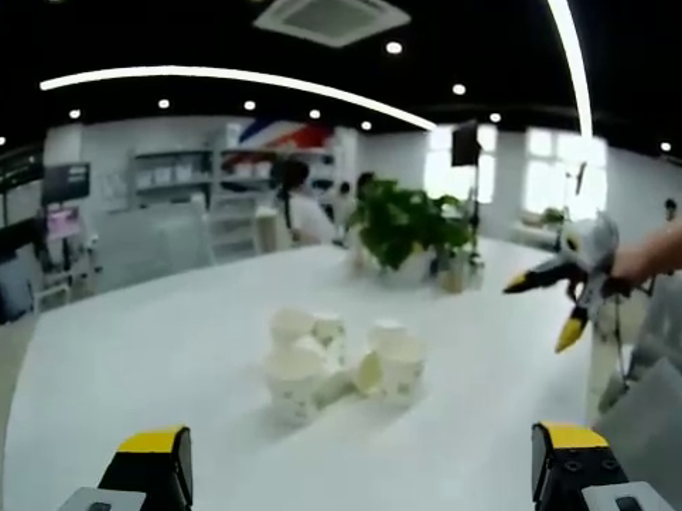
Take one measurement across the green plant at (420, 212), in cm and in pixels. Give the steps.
Real span ≈ 29.6 cm
Endpoints: (361, 233), (458, 200)
Span in the image = √((458 − 361)² + (233 − 200)²) = 102 px
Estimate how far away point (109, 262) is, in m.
0.786
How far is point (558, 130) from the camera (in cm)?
365.6
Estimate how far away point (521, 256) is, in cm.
139.9
